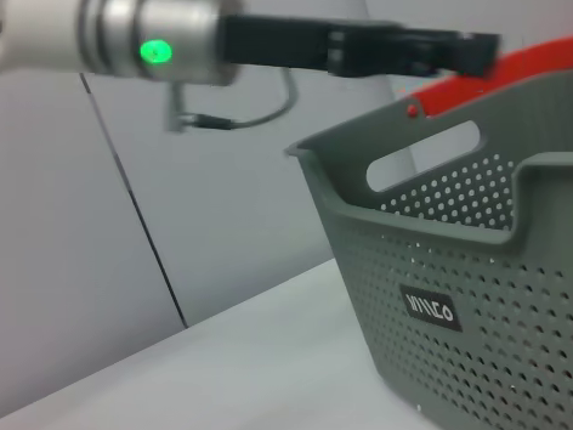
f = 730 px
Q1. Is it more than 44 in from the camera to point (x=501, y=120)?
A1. no

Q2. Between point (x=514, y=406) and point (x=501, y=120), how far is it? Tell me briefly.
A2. I get 11.7 in.

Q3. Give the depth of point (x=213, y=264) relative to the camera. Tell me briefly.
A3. The camera is 35.1 in from point (x=213, y=264).

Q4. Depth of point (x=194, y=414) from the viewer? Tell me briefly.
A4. The camera is 24.7 in from point (x=194, y=414).

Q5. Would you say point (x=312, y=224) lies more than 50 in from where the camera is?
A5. no

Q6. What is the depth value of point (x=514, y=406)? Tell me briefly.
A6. I'd estimate 14.7 in.

